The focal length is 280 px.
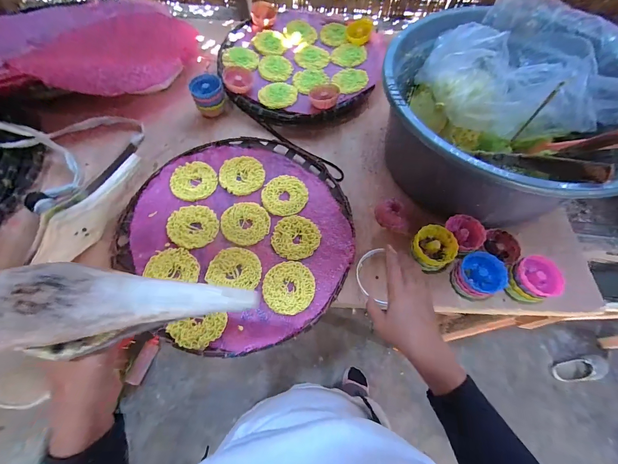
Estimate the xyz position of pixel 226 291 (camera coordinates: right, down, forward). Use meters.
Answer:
(-0.066, 0.048, 0.228)

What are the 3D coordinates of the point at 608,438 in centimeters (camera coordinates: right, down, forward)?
(118.2, 81.2, 111.5)

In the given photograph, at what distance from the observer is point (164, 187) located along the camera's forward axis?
0.500 m

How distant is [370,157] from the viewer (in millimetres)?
575

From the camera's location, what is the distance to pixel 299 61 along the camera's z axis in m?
0.633

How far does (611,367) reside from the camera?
119.7 cm

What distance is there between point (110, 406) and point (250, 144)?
1.465 ft

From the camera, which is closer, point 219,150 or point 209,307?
point 209,307

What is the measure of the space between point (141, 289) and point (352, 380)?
3.877 feet

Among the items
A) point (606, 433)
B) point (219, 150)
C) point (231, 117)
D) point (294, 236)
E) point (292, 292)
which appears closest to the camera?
point (292, 292)

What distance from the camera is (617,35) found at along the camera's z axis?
1.512 feet

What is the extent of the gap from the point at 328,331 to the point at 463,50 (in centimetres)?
108.0

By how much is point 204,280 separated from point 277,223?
0.475ft

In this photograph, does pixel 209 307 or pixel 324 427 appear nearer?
pixel 209 307

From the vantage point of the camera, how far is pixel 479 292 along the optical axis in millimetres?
415

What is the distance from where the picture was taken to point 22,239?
0.450m

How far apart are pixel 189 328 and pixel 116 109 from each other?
0.476 m

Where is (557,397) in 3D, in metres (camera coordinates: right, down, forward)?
(1.033, 0.685, 1.174)

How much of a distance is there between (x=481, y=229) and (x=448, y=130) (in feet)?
0.673

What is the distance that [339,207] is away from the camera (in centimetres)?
49.8

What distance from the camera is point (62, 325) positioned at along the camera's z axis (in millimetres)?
203

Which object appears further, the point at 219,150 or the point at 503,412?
the point at 503,412

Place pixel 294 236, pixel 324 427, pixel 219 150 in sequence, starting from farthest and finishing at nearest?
pixel 219 150, pixel 294 236, pixel 324 427
